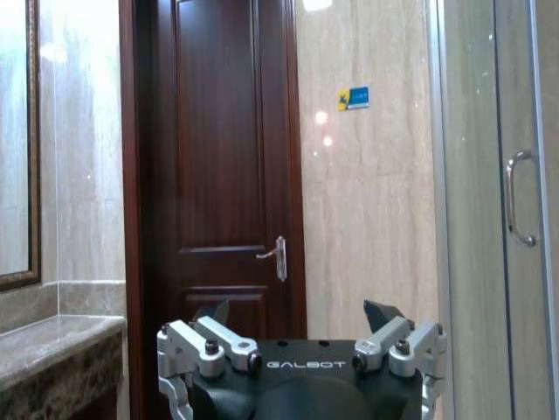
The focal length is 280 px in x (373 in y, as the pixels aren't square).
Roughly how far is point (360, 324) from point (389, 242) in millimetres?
264

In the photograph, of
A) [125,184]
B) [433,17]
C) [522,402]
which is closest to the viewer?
[522,402]

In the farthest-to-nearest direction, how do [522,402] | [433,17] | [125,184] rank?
[125,184], [433,17], [522,402]

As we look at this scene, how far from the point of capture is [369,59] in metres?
1.150

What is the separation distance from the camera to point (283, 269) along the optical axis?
126.0cm

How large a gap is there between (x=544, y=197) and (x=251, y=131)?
41.06 inches

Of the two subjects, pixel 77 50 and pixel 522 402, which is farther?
pixel 77 50

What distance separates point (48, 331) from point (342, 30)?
1.509m

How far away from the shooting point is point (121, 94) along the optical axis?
1.311 metres

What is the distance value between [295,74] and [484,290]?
0.923 metres

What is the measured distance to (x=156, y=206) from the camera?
4.564ft

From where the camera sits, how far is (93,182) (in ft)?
4.426

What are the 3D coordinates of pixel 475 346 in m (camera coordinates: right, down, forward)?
(0.659, 0.337, 0.958)

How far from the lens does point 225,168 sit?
1339 mm

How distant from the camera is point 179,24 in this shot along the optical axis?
1.411 m

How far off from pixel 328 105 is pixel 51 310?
143.5 cm

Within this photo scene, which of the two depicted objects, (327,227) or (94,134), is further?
(94,134)

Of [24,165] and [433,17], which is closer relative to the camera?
[433,17]

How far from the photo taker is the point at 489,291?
0.947 m

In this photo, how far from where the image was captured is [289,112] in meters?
1.175

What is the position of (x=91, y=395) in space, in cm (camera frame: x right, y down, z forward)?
(-75.8, 53.5, 111.3)

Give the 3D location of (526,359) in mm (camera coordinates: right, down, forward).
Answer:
(551, 244, 636)

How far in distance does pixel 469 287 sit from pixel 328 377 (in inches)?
42.05
